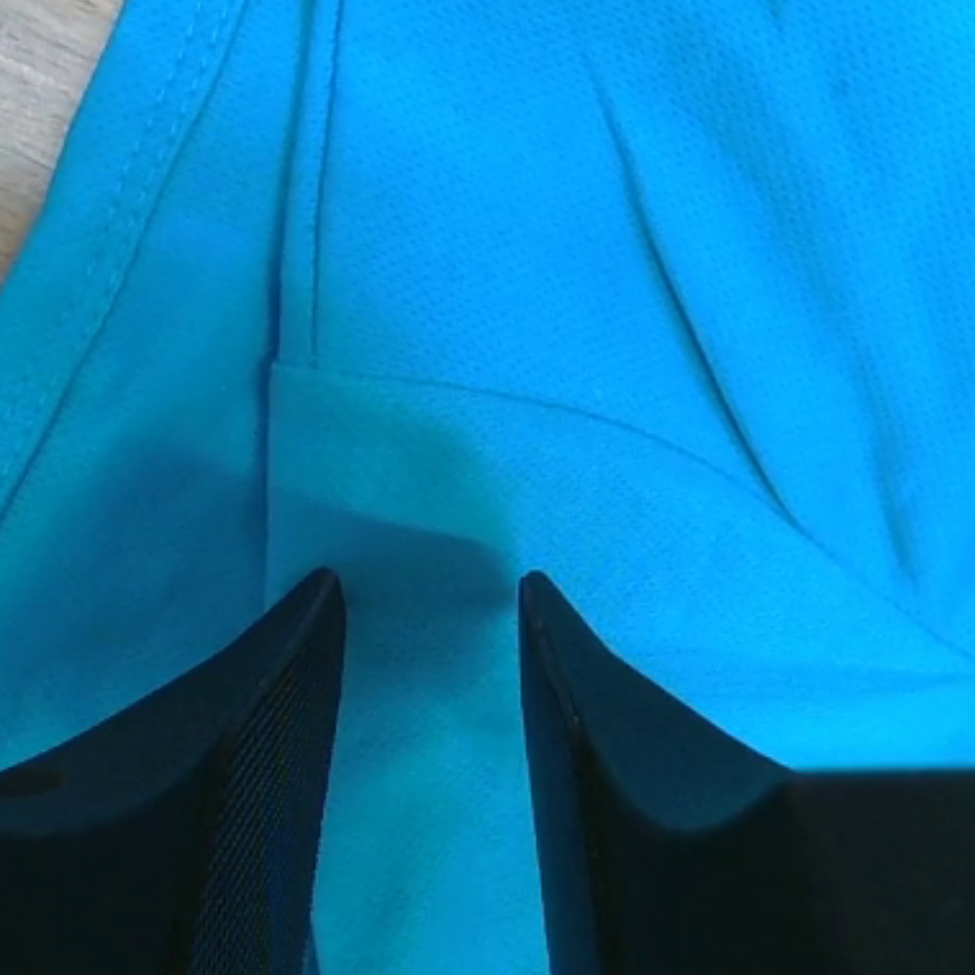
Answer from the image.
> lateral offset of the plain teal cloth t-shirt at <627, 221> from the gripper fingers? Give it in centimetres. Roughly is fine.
right 3
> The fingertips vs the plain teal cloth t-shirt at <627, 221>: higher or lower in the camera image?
lower
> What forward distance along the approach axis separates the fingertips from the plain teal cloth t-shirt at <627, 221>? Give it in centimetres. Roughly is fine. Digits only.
4
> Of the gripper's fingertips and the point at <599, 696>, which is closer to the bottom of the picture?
the point at <599, 696>
